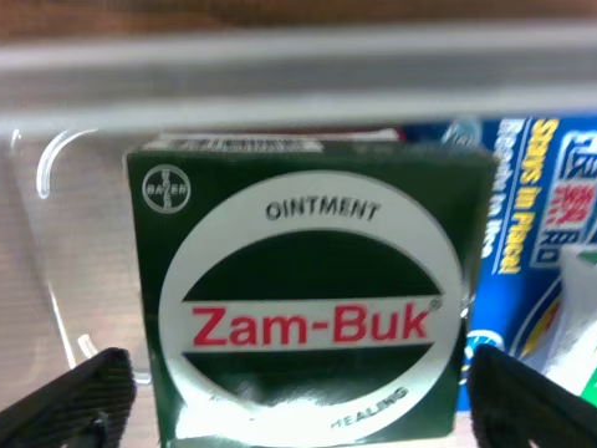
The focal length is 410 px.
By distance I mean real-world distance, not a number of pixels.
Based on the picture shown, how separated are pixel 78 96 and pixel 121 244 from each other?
0.049m

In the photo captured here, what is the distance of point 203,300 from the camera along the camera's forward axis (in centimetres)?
6.9

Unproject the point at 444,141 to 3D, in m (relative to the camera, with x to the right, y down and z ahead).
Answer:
(0.035, -0.020, 0.099)

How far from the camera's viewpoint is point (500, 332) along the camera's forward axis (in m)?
0.117

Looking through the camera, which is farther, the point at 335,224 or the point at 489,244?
the point at 489,244

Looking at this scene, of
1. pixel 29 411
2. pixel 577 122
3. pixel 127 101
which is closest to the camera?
pixel 29 411

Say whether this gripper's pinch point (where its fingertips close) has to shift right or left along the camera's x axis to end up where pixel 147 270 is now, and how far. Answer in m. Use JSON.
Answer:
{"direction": "left", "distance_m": 0.022}

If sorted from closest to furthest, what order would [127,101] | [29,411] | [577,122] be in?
[29,411] → [577,122] → [127,101]

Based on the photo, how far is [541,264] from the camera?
0.108 m

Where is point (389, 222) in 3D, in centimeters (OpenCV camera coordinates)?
(1.5, 0.0, 6.8)

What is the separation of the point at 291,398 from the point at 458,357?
0.108ft

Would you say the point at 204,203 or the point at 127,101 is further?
the point at 127,101

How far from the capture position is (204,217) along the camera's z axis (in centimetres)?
6.5

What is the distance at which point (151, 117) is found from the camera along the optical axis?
12.3 cm

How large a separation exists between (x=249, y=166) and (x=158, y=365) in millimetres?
40

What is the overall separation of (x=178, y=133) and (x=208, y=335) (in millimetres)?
75

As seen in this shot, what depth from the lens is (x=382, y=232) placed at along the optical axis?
0.224 feet

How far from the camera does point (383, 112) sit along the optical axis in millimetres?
126

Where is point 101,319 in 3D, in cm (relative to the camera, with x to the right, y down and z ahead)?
(-7.4, 3.6, 14.8)

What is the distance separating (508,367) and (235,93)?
0.329ft

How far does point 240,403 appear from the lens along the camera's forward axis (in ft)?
0.249

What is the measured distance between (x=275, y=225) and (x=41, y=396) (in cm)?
5.0

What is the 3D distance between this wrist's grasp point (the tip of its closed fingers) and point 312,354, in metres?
0.024

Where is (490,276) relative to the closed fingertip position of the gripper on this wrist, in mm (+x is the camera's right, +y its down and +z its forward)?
(55, -20, 15)

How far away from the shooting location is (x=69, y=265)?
14.0cm

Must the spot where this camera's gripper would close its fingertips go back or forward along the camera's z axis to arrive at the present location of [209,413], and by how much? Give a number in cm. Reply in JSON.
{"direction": "back", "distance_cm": 1.9}

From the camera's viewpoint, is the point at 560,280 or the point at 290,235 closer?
the point at 290,235
